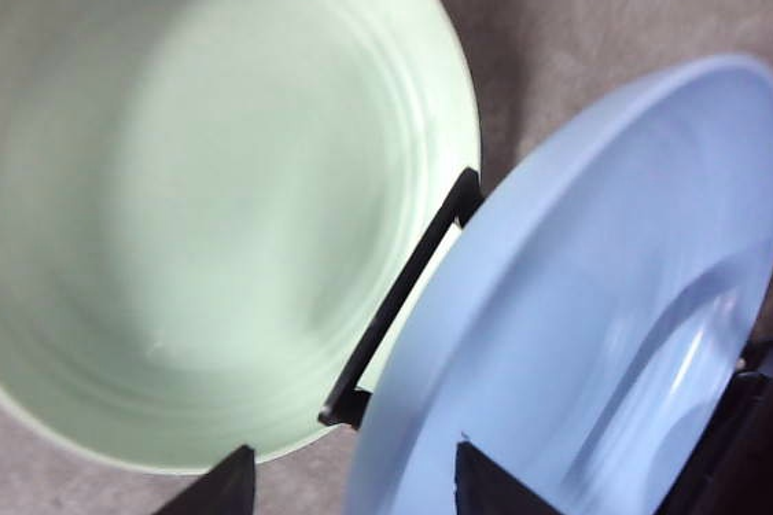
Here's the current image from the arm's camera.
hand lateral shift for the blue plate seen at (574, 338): Right by 72mm.
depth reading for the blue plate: 204mm.
